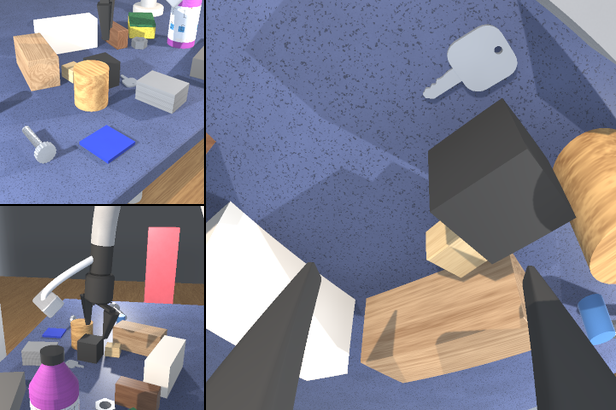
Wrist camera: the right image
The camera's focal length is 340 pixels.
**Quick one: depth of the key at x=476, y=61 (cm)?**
14.3

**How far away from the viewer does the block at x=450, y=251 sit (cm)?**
19.5

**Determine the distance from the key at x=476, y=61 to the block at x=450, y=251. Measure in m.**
0.107

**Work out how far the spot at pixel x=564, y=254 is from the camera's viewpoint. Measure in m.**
0.236

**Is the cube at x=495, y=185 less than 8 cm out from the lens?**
No

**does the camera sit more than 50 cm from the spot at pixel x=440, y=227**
No

